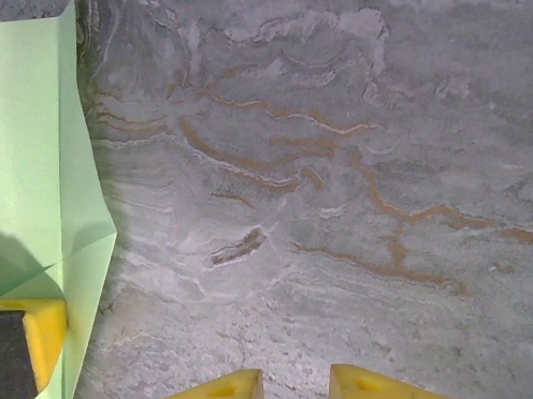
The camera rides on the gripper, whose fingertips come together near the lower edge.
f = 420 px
Prompt: Check: the paper plane @ <12, 164> lies to the left of the end effector? (yes/no)
Response: yes

Prompt: Tell me how much farther the gripper must advance to line up with the paper plane @ <12, 164>. [mm]
Response: 130 mm

